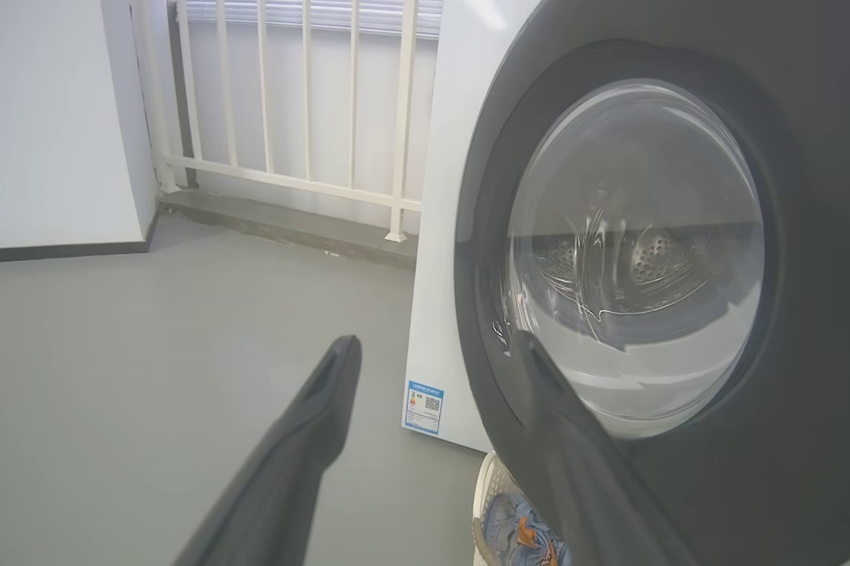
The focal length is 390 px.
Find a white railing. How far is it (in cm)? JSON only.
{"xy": [304, 103], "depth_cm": 145.5}
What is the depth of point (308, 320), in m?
1.099
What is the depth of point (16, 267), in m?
1.168
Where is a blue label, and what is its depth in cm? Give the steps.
Location: (425, 406)
Edges: (403, 405), (442, 410)
Size in the image = sqrt((442 - 403)^2 + (410 - 405)^2) = 39 px
Actual size: about 7.2 cm
Depth = focal length * actual size / size in the image = 390 * 7.2 / 39 = 72.0 cm
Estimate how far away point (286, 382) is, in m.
0.852
